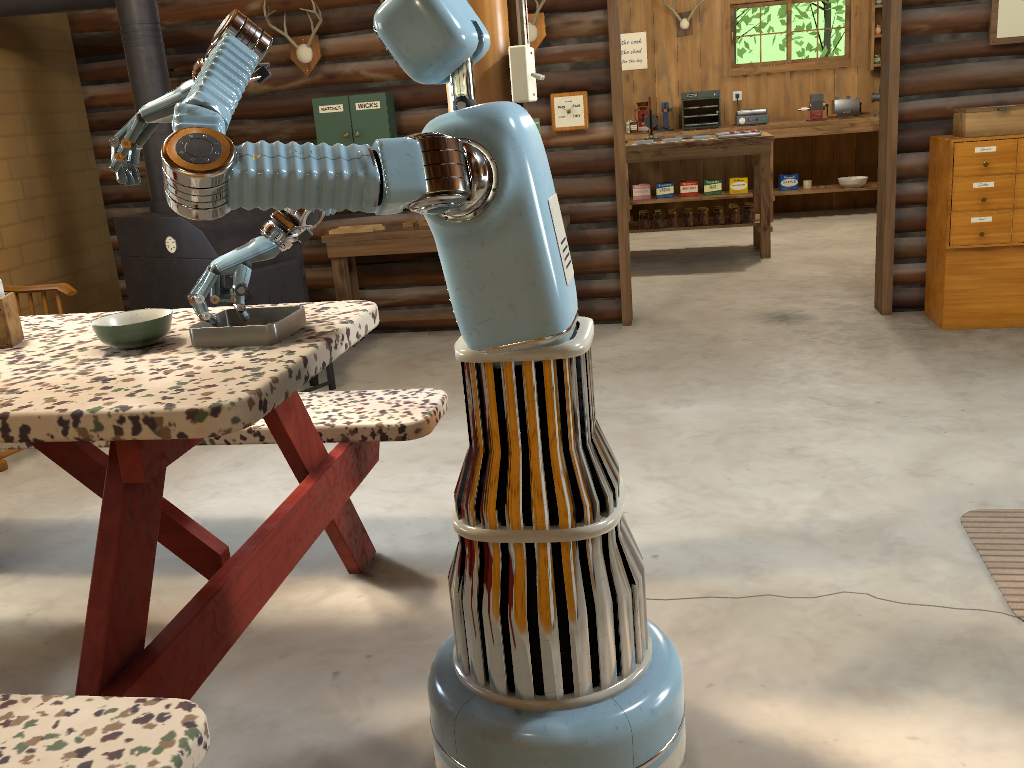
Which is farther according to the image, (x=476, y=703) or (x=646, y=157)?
(x=646, y=157)

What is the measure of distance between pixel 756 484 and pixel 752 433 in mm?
479

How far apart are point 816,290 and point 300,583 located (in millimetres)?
4100

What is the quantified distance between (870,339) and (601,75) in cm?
188.7

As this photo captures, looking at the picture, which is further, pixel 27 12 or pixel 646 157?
pixel 646 157

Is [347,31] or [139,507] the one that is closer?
[139,507]

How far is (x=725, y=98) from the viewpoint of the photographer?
910.7cm

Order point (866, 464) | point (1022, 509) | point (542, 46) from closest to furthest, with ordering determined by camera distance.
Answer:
point (1022, 509), point (866, 464), point (542, 46)

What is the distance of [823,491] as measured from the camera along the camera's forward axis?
9.668 ft

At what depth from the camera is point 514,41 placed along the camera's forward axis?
7.120 feet

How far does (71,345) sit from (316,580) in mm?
1019

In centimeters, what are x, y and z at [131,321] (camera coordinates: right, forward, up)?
(-75.2, 190.3, 12.3)

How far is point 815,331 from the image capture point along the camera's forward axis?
482.8 centimetres

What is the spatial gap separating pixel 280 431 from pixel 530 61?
1003 millimetres

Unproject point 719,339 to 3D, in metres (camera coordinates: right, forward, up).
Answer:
(1.039, 4.825, 0.223)

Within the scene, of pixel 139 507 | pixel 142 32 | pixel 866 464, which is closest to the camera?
pixel 139 507

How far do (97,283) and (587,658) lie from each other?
15.430ft

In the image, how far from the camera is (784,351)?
14.812 feet

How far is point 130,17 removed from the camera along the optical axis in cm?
417.9

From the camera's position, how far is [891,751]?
179.2 centimetres

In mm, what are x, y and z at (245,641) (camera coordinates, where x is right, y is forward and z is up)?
(-652, 2358, -630)

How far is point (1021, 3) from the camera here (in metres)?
4.514

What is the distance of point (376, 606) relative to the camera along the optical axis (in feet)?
8.119
